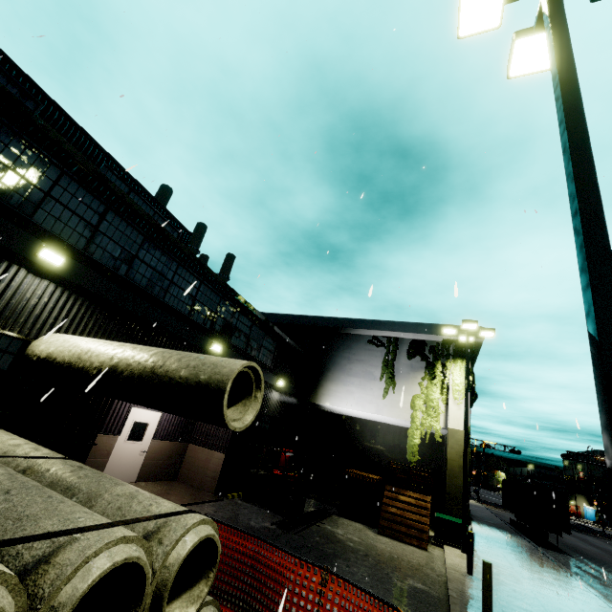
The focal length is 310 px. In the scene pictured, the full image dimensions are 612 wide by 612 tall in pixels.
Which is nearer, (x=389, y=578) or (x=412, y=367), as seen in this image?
(x=389, y=578)

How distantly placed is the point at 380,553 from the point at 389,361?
10478 millimetres

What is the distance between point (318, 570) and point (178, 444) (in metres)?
10.3

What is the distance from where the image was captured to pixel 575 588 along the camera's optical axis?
1133 cm

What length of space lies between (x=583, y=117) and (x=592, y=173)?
0.83 metres

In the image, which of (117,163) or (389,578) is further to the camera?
(117,163)

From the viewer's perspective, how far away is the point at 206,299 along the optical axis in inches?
457

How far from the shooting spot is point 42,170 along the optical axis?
6.78 meters

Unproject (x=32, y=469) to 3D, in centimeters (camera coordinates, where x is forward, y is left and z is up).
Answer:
(432, 387, -232)

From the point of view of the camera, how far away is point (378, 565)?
9188 millimetres

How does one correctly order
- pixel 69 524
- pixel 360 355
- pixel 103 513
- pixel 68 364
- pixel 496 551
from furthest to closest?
pixel 360 355
pixel 496 551
pixel 68 364
pixel 103 513
pixel 69 524

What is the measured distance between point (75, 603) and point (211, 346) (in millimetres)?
9668

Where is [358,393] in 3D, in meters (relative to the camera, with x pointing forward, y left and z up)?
(19.16, -3.26, -5.48)

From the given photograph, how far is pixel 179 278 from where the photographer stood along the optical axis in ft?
34.1

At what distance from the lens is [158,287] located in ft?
31.7

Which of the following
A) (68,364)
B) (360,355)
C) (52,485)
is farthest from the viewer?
(360,355)

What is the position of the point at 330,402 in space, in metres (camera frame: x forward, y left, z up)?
(19.53, -1.56, -6.13)

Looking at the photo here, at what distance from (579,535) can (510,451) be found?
57.7ft

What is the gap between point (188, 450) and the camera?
1355 cm

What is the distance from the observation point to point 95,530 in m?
2.60

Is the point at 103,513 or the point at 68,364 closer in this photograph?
the point at 103,513

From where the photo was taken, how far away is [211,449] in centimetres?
1312

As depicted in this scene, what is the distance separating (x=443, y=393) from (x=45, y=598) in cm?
1830
